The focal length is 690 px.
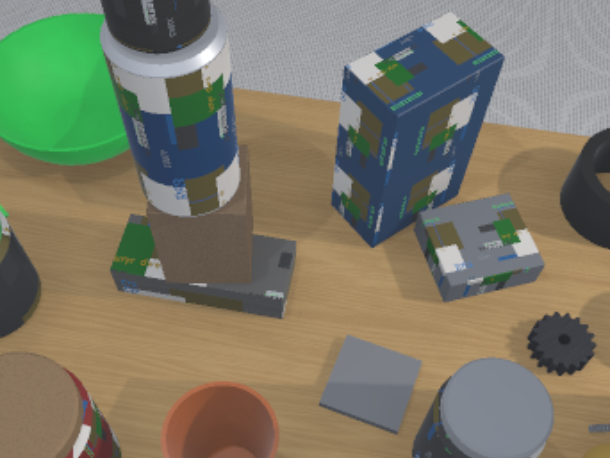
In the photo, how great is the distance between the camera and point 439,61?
50.5 centimetres

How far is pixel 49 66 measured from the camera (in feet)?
2.234

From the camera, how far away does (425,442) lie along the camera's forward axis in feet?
1.446

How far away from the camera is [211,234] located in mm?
482

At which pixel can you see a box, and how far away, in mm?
(477, 246), 567 mm

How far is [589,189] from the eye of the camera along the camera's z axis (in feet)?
1.905

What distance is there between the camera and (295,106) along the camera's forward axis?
69.2 centimetres

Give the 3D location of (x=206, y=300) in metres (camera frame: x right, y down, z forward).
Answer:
(-0.079, 0.058, 0.550)

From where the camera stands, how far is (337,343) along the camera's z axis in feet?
1.777

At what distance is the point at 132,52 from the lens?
36.8cm

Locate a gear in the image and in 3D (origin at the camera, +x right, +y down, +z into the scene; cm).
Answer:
[560, 344], at (19.7, 9.0, 52.9)
